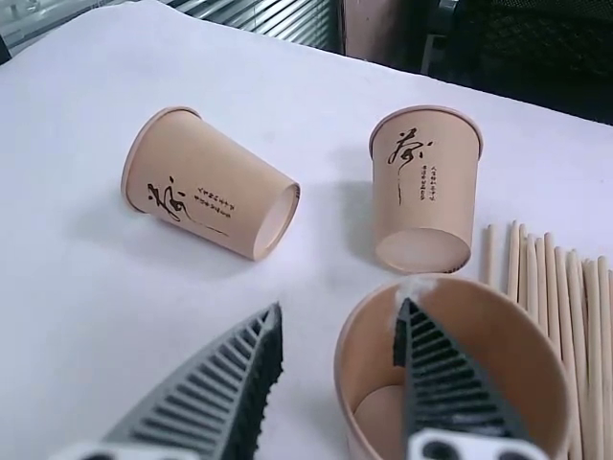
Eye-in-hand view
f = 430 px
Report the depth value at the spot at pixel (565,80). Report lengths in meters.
roughly 0.675 m

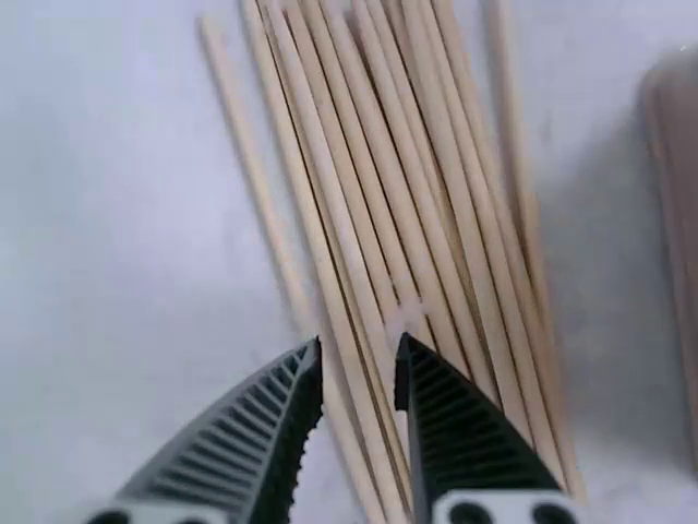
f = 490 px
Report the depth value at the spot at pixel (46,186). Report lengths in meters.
roughly 0.171 m

